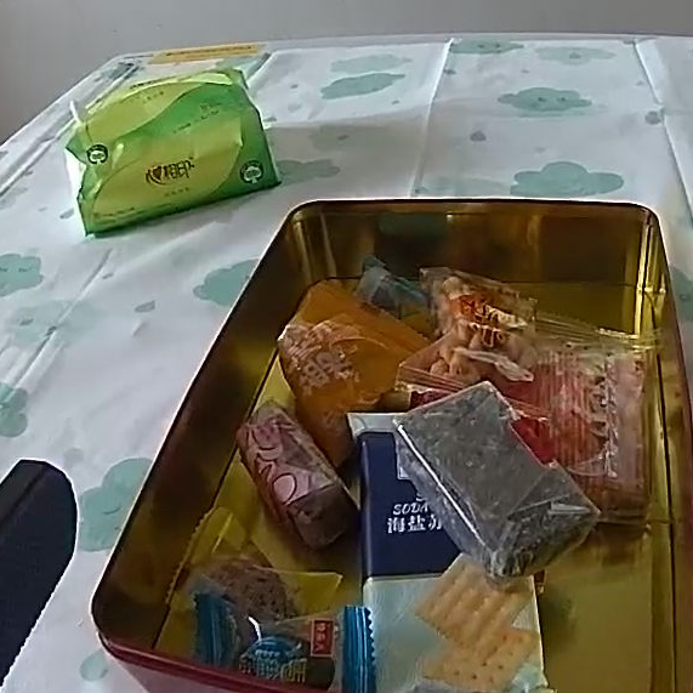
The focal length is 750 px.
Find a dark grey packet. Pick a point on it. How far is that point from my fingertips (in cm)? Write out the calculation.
Where the fingertips would meet: pixel (389, 447), depth: about 13.1 cm
Dark grey packet: pixel (492, 476), depth: about 21.9 cm
Forward = object depth - fingertip depth = 21.9 - 13.1 = 8.8 cm
Right of the fingertips: about 3.1 cm
Down from the fingertips: about 3.3 cm
Straight-line distance = sqrt(forward^2 + right^2 + down^2) = sqrt(8.8^2 + 3.1^2 + 3.3^2) = 9.9 cm
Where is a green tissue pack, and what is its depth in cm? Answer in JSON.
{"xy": [171, 163], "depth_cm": 45.9}
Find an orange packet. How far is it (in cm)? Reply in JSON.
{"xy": [341, 354], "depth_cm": 30.1}
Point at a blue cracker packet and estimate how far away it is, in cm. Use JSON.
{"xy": [395, 518], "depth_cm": 23.9}
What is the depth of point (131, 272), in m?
0.429
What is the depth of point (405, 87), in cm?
60.1
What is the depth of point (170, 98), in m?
0.471
